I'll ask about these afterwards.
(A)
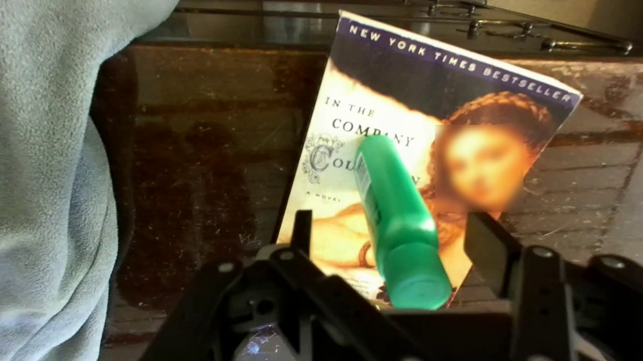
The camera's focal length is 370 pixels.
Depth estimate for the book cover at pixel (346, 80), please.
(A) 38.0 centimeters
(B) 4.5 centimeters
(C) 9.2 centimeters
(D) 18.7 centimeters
(D) 18.7 centimeters
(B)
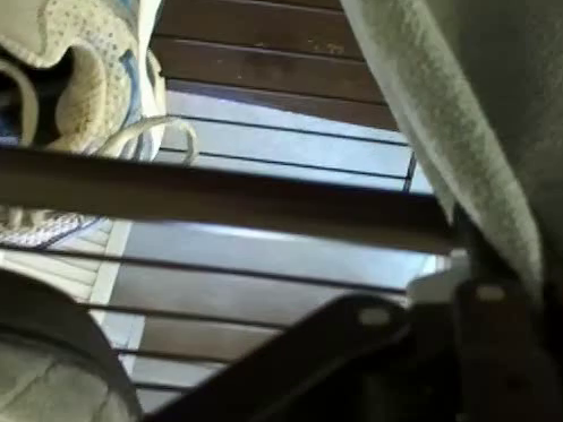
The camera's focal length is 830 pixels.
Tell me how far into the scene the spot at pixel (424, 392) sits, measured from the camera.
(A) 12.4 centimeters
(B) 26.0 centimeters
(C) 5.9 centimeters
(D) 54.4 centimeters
(A) 12.4 centimeters
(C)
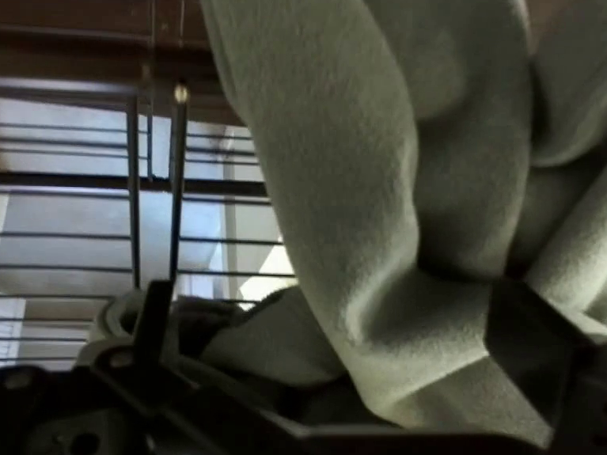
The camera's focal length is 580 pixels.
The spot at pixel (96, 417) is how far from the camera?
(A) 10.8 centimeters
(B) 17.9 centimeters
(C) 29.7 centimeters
(A) 10.8 centimeters
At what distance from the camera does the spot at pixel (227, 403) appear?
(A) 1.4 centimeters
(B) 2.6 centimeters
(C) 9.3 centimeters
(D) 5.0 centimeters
(C) 9.3 centimeters
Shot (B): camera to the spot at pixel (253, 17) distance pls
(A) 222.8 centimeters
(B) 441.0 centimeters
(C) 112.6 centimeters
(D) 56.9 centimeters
(D) 56.9 centimeters
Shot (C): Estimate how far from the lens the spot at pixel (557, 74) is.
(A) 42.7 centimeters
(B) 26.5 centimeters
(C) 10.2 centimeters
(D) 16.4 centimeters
(D) 16.4 centimeters
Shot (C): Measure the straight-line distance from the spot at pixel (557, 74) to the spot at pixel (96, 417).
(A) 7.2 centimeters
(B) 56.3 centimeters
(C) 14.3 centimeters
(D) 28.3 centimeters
(C) 14.3 centimeters
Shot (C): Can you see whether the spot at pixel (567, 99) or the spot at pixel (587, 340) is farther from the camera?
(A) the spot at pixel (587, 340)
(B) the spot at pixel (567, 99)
(B) the spot at pixel (567, 99)
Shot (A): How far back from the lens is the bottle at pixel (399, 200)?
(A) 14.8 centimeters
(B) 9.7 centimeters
(A) 14.8 centimeters
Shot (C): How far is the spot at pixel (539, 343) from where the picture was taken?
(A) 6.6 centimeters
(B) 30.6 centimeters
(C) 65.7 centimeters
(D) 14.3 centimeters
(D) 14.3 centimeters
